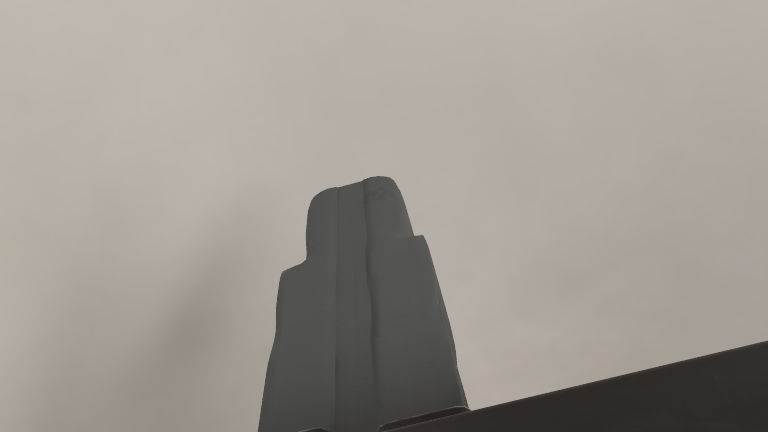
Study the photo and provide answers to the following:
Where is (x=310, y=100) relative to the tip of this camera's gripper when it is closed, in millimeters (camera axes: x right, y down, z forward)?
(-27, -51, 138)

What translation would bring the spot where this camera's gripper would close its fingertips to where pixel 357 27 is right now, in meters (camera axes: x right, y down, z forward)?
(-0.006, -0.079, 0.124)

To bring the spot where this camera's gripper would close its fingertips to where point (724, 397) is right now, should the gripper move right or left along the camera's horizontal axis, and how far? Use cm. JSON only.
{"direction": "right", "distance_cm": 3.5}

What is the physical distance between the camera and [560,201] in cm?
32.1

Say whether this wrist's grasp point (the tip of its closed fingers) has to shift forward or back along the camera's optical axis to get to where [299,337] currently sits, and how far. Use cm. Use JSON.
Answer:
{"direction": "back", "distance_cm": 4.9}

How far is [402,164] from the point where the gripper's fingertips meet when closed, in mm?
157

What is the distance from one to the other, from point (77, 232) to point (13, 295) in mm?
52

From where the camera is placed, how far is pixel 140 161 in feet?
0.98

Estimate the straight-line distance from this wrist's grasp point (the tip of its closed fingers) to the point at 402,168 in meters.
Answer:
0.16

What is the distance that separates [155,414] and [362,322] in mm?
312

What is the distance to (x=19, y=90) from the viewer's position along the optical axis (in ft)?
0.92

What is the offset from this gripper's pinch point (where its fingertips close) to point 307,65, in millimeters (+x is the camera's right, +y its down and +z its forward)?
(-28, -65, 130)

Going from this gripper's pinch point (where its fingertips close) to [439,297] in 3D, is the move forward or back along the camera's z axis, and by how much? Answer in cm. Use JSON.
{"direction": "back", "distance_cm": 4.1}

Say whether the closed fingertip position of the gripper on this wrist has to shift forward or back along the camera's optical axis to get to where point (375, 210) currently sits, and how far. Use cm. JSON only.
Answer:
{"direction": "back", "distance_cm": 2.0}

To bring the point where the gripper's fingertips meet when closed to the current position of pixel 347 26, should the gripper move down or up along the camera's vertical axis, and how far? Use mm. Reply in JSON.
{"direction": "up", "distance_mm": 79}

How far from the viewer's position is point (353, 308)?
4.22 inches

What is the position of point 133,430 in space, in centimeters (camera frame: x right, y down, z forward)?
(-14.2, 12.2, 37.8)

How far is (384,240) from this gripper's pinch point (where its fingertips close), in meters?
0.03

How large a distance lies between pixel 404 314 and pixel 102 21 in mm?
226

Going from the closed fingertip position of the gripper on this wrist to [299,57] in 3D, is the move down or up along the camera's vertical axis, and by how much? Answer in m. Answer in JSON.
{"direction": "up", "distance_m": 0.068}
